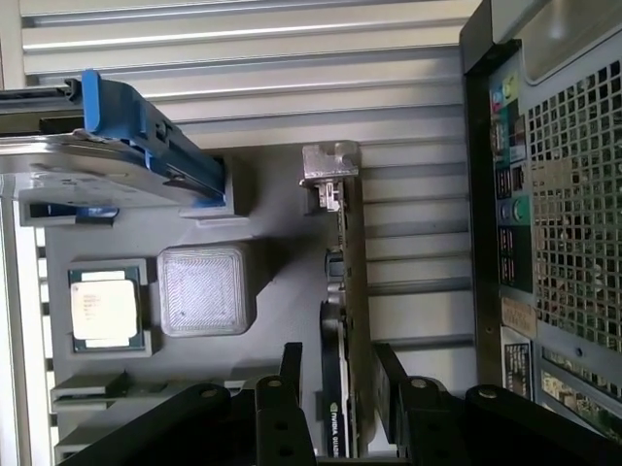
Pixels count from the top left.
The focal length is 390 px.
### Is pixel [60, 391] nearer than 10 centimetres to the camera or not?
no

### How far away does pixel [416, 148] sit from the point where this was shot? (in cm) Round it.
~26 centimetres

### I'm trying to figure out how much farther back pixel [325, 83] is than pixel [281, 416]. Any idea? (in cm) Round it.
~17 centimetres

### Distance of pixel [51, 449] from the lens? (in cm) Round it.
~27 centimetres

